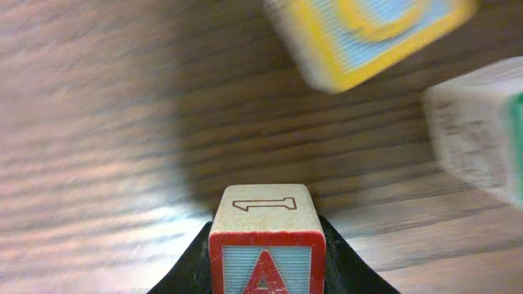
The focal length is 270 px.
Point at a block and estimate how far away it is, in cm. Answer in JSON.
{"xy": [265, 236], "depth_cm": 6.7}
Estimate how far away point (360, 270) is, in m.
0.060
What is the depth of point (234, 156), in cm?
9.2
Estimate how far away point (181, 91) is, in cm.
8.6
